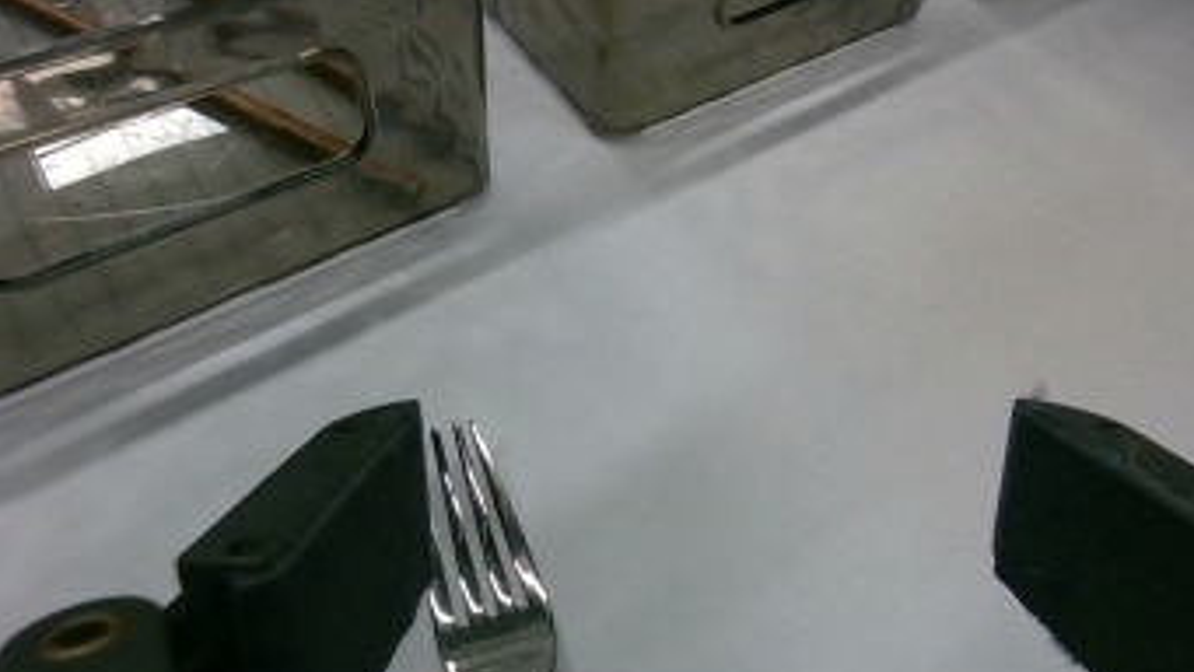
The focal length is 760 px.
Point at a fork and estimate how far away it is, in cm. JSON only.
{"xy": [488, 628], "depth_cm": 15.8}
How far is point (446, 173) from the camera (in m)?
0.203
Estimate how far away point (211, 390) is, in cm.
17.9
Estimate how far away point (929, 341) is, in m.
0.216
